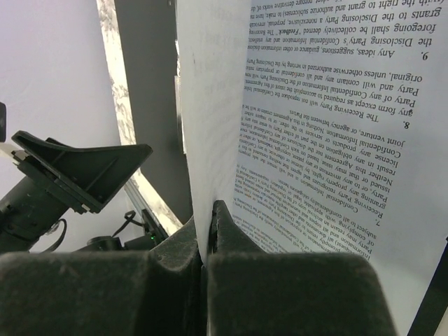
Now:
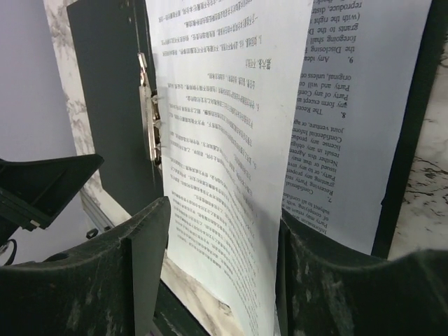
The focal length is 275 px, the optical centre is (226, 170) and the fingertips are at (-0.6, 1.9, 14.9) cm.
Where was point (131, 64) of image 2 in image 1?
[170, 51]
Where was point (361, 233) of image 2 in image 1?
[418, 268]
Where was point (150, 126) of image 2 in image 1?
[184, 118]
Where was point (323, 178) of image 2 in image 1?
[371, 197]
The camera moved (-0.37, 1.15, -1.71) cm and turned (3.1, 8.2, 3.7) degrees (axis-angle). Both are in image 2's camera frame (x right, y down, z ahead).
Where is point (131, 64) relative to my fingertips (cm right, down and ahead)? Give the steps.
Same point in image 1: (170, 51)
Lens distortion: small
With the camera's turn undone = (170, 51) rotated by (-3.1, -8.2, -3.7) degrees = (122, 69)
Shift in x = 122 - 131 = -9 px, too small to triangulate
Estimated depth ≈ 29.8 cm
Right of the camera = (x - centre x) · depth / focal length = (131 - 226) · 29.8 / 275 = -10.3 cm
Down from the camera = (y - centre y) · depth / focal length = (64 - 170) · 29.8 / 275 = -11.5 cm
Offset = (right, down, depth) - fingertips = (-10.3, -11.5, 29.8) - (-0.6, 1.9, 14.9) = (-9.7, -13.4, 14.9) cm
If I closed now, would that point be between the fingertips? no
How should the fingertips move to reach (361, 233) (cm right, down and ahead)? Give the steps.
Same point in image 1: (418, 268)
Lens distortion: small
With the camera's turn undone = (418, 268) rotated by (-3.1, -8.2, -3.7) degrees = (373, 265)
Shift in y = 265 - 233 = 32 px
Pixels from centre = 265 - 170 = 95 px
Depth = (focal length · move down - pixels from centre · move ahead) / shift = (275 · 1.15 - 95 · (-1.71)) / 32 = (316.25 - (-162.45)) / 32 = 478.7 / 32 = 15.0 cm
Right of the camera = (x - centre x) · depth / focal length = (361 - 226) · 15.0 / 275 = 7.4 cm
Down from the camera = (y - centre y) · depth / focal length = (233 - 170) · 15.0 / 275 = 3.4 cm
Offset = (right, down, depth) - fingertips = (7.4, 3.4, 15.0) - (-0.6, 1.9, 14.9) = (8.0, 1.5, 0.1) cm
If I closed now, would that point be between the fingertips? no
